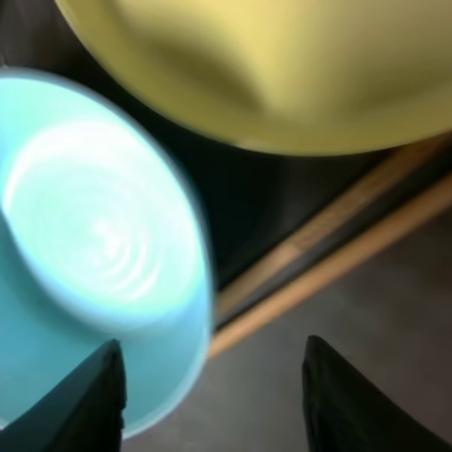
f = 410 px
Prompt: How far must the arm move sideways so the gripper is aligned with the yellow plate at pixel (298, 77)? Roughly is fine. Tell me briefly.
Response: Something like 3 centimeters right.

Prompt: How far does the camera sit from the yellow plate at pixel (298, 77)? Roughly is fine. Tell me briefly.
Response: It's about 14 centimeters away.

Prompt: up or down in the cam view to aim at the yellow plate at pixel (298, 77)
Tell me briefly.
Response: That's a move up.

